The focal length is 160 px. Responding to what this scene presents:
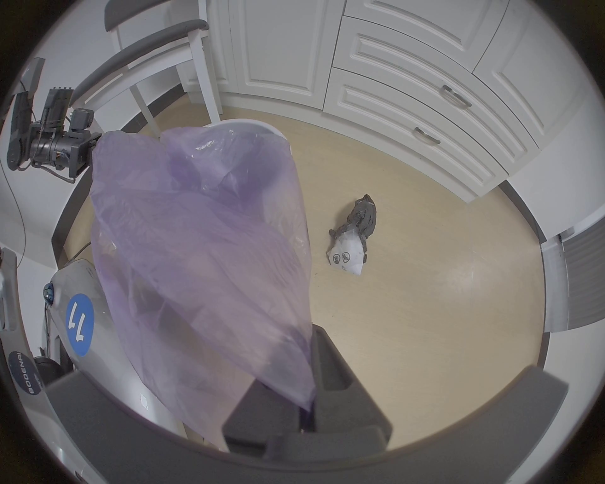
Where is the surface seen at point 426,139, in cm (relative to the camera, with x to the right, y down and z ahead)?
(45.6, -37.9, 44.9)

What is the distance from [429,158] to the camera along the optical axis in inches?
19.94

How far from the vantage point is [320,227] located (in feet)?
1.503

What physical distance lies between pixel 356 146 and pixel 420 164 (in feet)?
0.933

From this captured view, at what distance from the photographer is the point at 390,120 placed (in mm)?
463

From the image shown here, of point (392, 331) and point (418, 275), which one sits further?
point (418, 275)

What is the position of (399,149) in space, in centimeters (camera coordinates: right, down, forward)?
(39.7, -37.8, 55.4)

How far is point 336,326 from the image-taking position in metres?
0.374

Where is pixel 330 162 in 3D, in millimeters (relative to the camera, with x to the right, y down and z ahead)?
(99, -288, 550)

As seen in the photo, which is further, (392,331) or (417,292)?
(417,292)

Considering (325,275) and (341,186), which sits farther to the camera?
(341,186)

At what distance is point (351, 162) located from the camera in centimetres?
56.2

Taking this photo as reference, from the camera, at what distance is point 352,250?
36.0 cm

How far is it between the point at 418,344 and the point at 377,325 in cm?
16.1

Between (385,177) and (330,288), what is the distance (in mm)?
460

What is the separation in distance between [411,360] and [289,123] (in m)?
0.976

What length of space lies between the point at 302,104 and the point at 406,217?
1.945ft

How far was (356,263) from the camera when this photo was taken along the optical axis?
13.71 inches

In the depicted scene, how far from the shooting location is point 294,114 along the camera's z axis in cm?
60.5

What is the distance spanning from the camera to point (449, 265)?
1.513ft

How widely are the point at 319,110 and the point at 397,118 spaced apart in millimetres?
301
